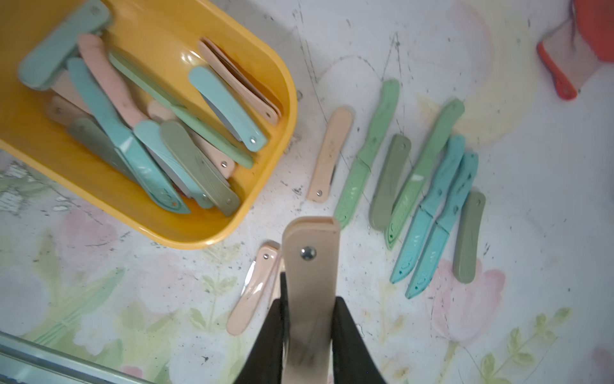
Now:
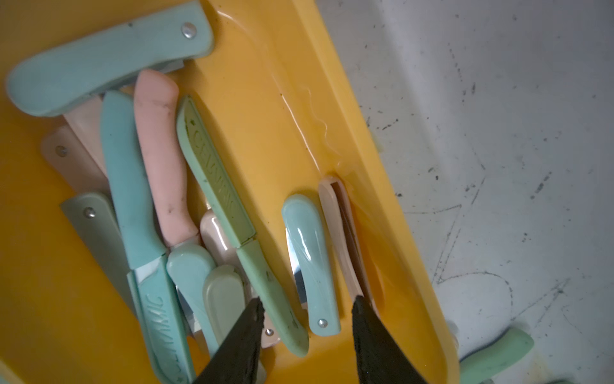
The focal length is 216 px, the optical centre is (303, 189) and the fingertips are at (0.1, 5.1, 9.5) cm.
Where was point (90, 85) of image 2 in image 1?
[57, 60]
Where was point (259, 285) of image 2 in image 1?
[194, 124]
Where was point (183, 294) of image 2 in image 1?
[151, 149]
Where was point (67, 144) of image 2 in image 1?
[60, 105]
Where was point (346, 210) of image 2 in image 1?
[219, 53]
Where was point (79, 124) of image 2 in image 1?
[61, 89]
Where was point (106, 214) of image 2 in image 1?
[92, 125]
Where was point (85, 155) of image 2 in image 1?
[71, 106]
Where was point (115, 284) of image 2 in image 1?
[111, 163]
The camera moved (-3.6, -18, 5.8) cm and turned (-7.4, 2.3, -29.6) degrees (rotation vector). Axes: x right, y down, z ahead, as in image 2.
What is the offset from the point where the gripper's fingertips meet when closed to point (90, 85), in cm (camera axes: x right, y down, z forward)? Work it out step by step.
Match in image 1: (57, 60)
Lens distortion: small
Without the rotation = (57, 60) rotated by (7.4, -2.3, 29.6) degrees = (124, -120)
Parallax in y = -120 - 85 = -205 px
Pixels from centre = -120 - 189 = -309 px
Depth = (focal length * move down - pixels from centre * move ahead) / parallax = (216 * (-18) - (-309) * 5.8) / (-205) = (-3888 - (-1792.2)) / (-205) = -2095.8 / (-205) = 10.2 cm
Right of the camera ≈ -10.2 cm
Down from the camera ≈ -4.6 cm
From the fingertips = (right, down, depth) - fingertips = (-10.2, -4.6, 10.2) - (0.1, 5.1, 9.5) = (-10.3, -9.7, 0.7) cm
Between the fingers? no
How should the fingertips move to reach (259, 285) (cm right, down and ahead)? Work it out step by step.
Match in image 1: (194, 124)
Lens distortion: small
Without the rotation = (194, 124) rotated by (7.4, -2.3, 29.6) degrees = (234, 39)
Parallax in y = 39 - 285 = -246 px
Pixels from centre = 39 - 189 = -150 px
Depth = (focal length * move down - pixels from centre * move ahead) / parallax = (216 * (-18) - (-150) * 5.8) / (-246) = (-3888 - (-870)) / (-246) = -3018 / (-246) = 12.3 cm
Right of the camera ≈ -2.5 cm
Down from the camera ≈ 5.1 cm
From the fingertips = (right, down, depth) - fingertips = (-2.5, 5.1, 12.3) - (0.1, 5.1, 9.5) = (-2.6, 0.0, 2.8) cm
Between the fingers? no
